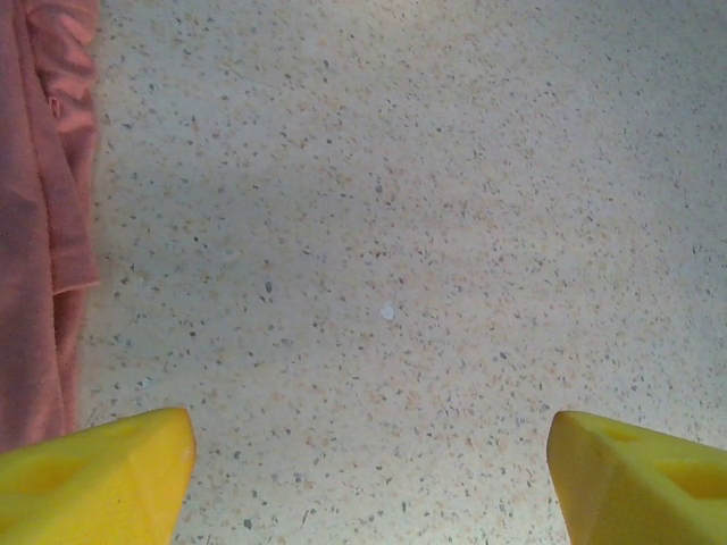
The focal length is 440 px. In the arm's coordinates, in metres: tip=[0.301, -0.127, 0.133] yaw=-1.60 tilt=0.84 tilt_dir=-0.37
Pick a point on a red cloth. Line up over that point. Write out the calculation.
Red cloth: at (49, 127)
Going straight down, the gripper lands at: (277, 420)
Gap right in the image ≈ -0.107 m
Gap up in the image ≈ 0.117 m
Image right, in the arm's axes = (cos(yaw), sin(yaw)) = (cos(-1.60), sin(-1.60)) = (-0.029, -1.000)
Image up, in the arm's axes = (-sin(yaw), cos(yaw)) = (1.000, -0.029)
Move = gap right · image right + gap up · image up = -0.107 · (-0.029, -1.000) + 0.117 · (1.000, -0.029) = (0.120, 0.104) m
New position = tip + move = (0.301, -0.127) + (0.120, 0.104) = (0.421, -0.023) m
Distance to move = √(0.120² + 0.104²) = 0.159 m
Lined up to begin with (within 0.02 m)? 0.159 ≥ 0.02, so no
